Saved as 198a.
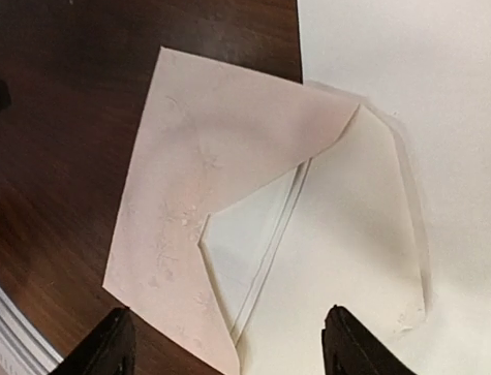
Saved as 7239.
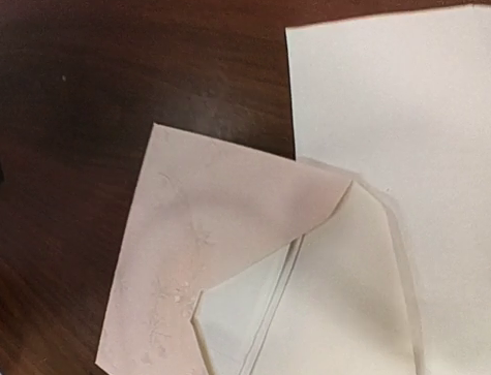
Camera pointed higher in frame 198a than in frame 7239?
No
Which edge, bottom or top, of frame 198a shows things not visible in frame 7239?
Bottom
